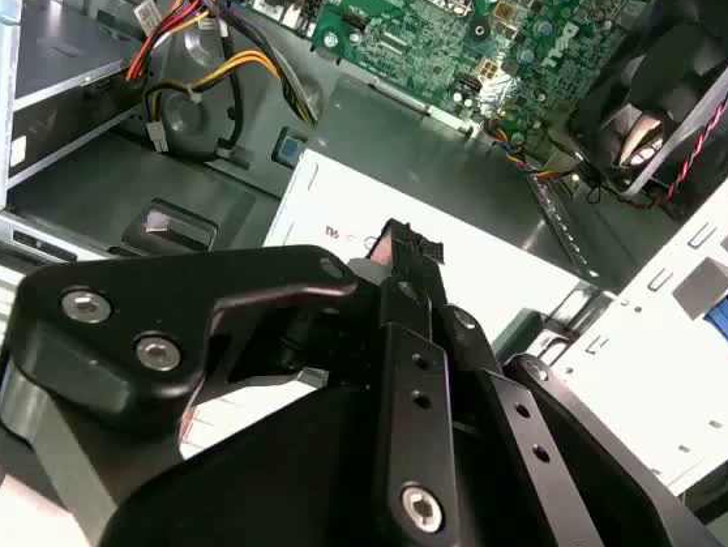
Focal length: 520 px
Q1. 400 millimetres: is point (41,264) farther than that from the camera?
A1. nope

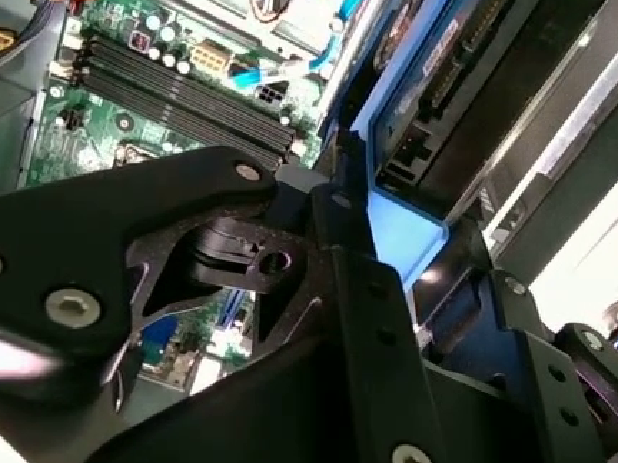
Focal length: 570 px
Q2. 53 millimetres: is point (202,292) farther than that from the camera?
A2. yep

